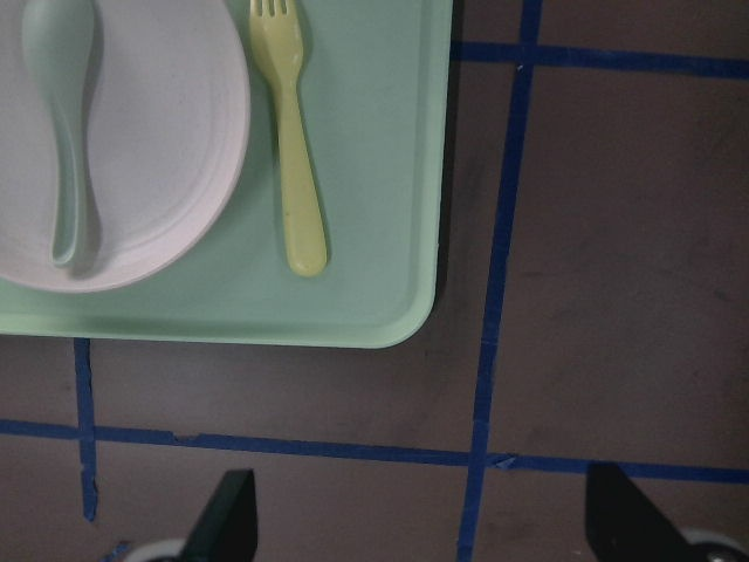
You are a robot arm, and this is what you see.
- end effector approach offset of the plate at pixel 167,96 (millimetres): 138
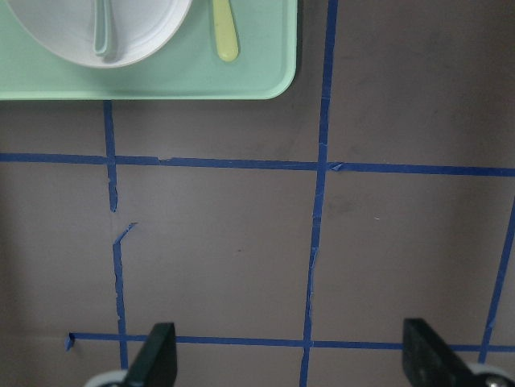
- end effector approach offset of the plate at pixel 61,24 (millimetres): 240
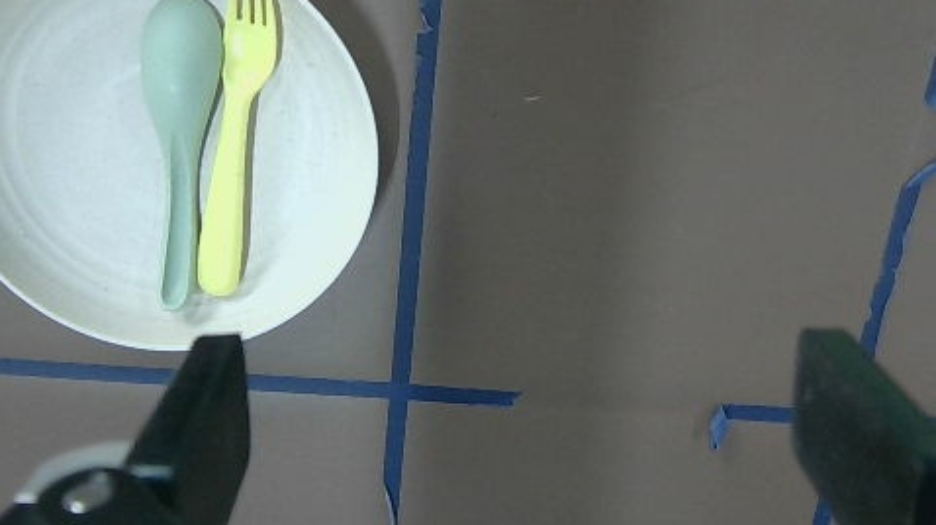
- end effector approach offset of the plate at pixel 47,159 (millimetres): 267
